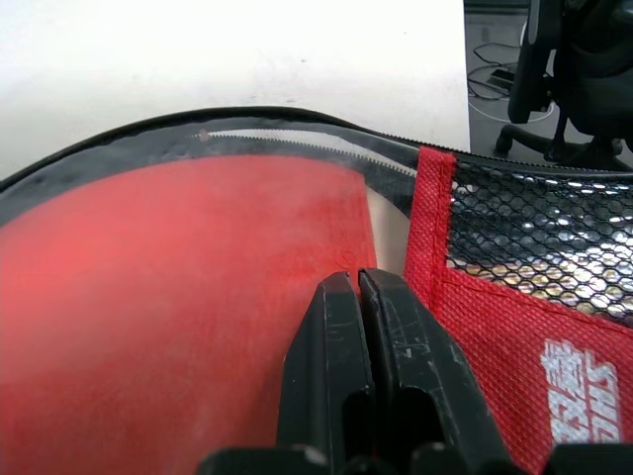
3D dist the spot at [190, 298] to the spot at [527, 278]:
9.6 cm
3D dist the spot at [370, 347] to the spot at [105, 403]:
6.8 cm
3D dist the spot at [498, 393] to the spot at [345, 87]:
16.0 cm
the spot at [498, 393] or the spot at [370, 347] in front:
The spot at [370, 347]
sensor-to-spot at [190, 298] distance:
10.7 cm
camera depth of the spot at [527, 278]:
11.2 cm
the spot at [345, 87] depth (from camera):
20.0 cm
